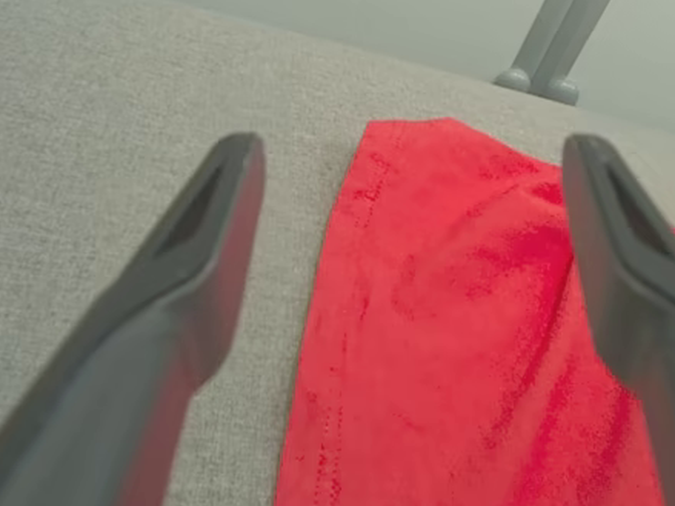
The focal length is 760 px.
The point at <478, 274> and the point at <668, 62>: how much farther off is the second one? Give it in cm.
48.3 centimetres
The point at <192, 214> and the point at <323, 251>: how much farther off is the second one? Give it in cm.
21.6 centimetres
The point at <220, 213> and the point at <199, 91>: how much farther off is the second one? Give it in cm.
28.1 centimetres
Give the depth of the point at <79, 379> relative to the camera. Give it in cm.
7.3 centimetres
